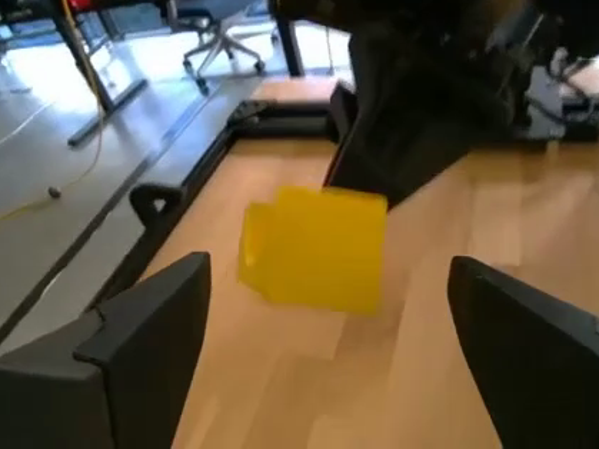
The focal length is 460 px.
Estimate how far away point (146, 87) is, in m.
3.28
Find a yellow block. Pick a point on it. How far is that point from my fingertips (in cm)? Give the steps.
Where the fingertips would meet: pixel (331, 276), depth: about 11.0 cm
Yellow block: pixel (315, 233), depth: about 12.6 cm
Forward = object depth - fingertip depth = 12.6 - 11.0 = 1.6 cm
Right of the fingertips: about -0.3 cm
Down from the fingertips: about -0.9 cm
Distance = sqrt(forward^2 + right^2 + down^2) = sqrt(1.6^2 + (-0.3)^2 + (-0.9)^2) = 1.9 cm
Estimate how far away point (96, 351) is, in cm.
6.2
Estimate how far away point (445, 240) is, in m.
0.45
